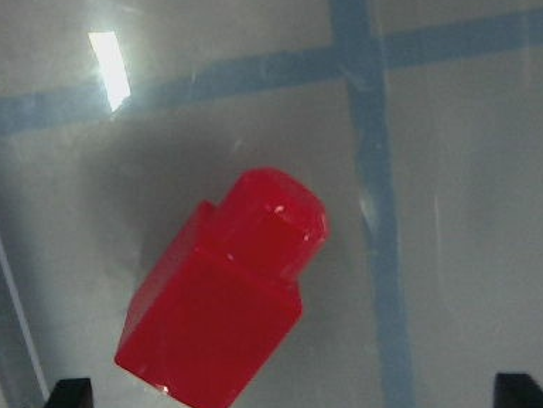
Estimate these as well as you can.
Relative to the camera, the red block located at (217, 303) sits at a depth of 15.6 cm.
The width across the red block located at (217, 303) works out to 3.9 cm.
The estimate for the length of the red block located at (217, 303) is 6.0 cm.
